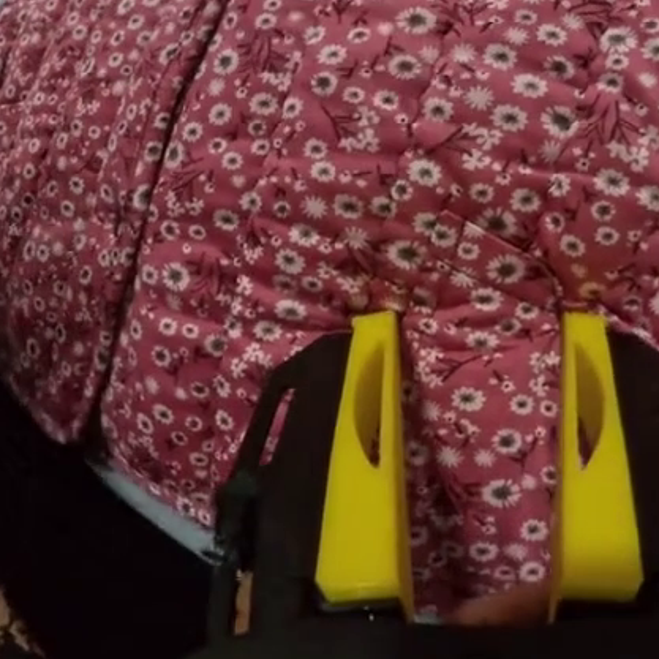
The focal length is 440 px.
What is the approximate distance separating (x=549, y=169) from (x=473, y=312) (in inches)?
2.21

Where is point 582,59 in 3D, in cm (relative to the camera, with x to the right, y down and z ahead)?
(7.8, -9.5, 11.5)

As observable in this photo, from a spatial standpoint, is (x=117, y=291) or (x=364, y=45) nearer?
(x=364, y=45)

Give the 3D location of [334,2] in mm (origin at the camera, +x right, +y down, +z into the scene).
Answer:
(-8, -129, 152)

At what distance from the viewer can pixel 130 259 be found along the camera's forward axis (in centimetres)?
20.2

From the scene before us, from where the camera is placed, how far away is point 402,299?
0.161m

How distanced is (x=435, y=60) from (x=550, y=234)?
0.078 metres

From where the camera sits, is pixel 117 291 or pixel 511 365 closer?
pixel 511 365

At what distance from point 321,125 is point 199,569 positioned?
248mm

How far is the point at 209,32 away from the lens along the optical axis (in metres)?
0.175

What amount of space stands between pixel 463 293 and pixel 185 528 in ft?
0.687

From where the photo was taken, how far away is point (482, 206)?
140 millimetres

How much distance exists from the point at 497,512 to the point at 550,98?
15.1 cm

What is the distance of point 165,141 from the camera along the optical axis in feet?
0.626

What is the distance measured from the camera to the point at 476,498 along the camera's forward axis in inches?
5.86

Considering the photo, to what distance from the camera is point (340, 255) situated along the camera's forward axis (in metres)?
0.164

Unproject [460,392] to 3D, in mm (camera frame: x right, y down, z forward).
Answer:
(46, 23, 150)

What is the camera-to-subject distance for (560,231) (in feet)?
0.420

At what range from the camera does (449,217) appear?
146 millimetres

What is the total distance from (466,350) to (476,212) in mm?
48
